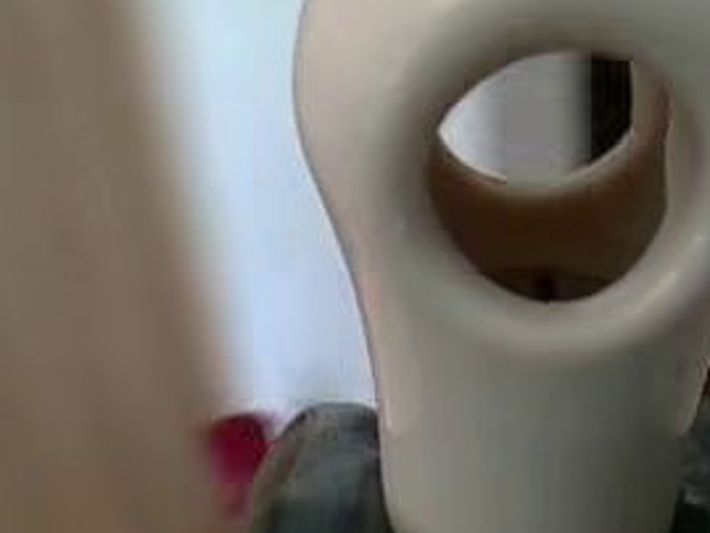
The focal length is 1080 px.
- Find the distance between the point at (640, 473) and the camera. A rough figure will do.
- Depth: 7cm.
- In this photo, does the point at (481, 420) lie less than 3.3cm from the point the shot was taken from? Yes or no?
- No
- How far from the camera would you say the point at (505, 494) is? A rough figure will do.
- I'd estimate 6cm.
- Looking at this photo, what's the depth of the point at (674, 365)? A rough figure will do.
- Its depth is about 6cm.
- What is the distance between the camera and the point at (708, 518)? A rough figure will do.
- It's about 7cm away.
- In three-dimensional space, how far apart are the point at (708, 518) and the point at (505, 494)? A rough figure will do.
- Close to 2cm.
